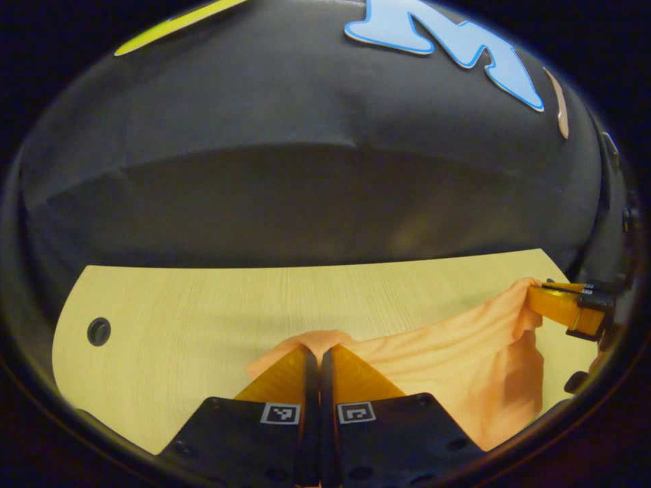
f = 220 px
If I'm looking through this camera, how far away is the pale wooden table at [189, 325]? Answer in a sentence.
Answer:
The pale wooden table at [189, 325] appears at a camera distance of 21.7 cm.
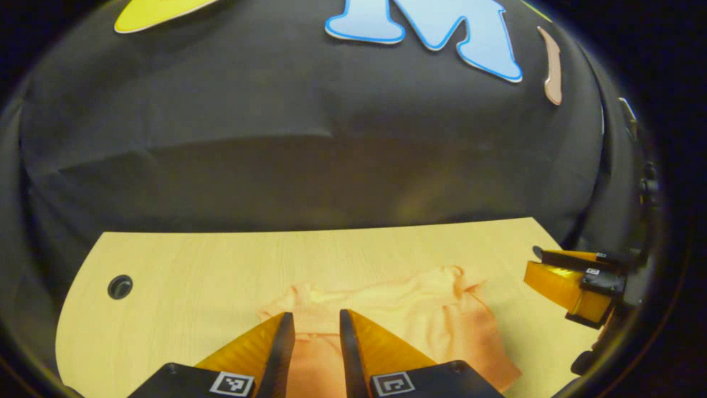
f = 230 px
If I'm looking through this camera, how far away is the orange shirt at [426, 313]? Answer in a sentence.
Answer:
The orange shirt at [426, 313] appears at a camera distance of 27.1 cm.
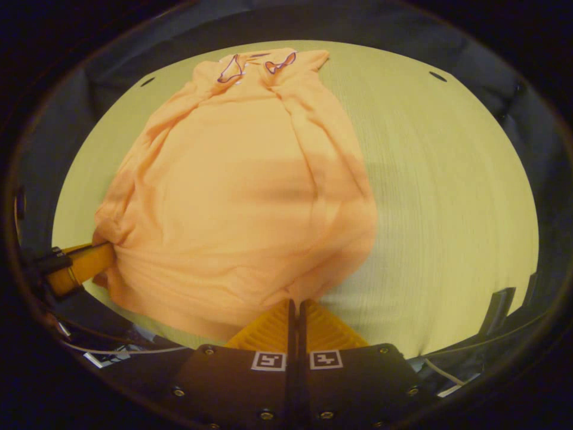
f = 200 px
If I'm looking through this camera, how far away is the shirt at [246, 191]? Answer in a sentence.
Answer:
The shirt at [246, 191] appears at a camera distance of 16.1 cm.
